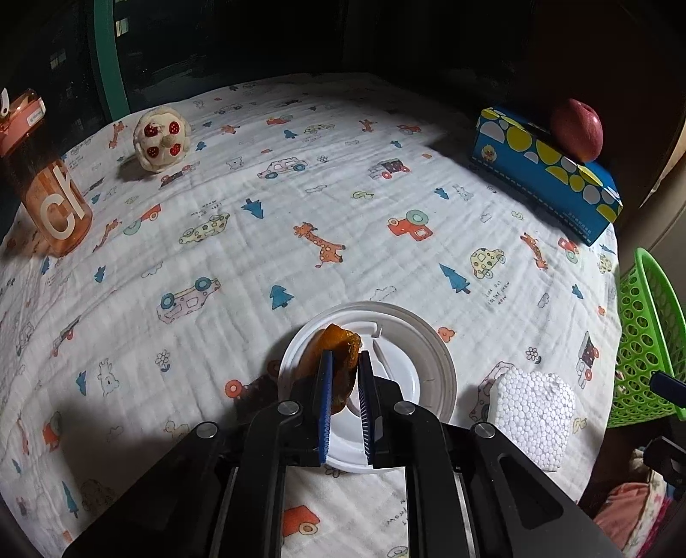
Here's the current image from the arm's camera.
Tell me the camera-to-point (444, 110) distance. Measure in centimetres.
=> Point (444, 110) appears at a camera distance of 43.8 cm.
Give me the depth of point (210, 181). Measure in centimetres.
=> The range from the camera to point (210, 181) is 24.1 cm.
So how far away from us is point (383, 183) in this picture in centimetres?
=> From the viewpoint of this photo, point (383, 183) is 25.5 cm away.
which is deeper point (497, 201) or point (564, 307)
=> Of the two, point (497, 201) and point (564, 307), the farther is point (497, 201).
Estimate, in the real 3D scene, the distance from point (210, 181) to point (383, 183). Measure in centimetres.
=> Measured point to point, point (210, 181) and point (383, 183) are 18.4 cm apart.
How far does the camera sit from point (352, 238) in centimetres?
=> From the lens, point (352, 238) is about 21.0 cm away.
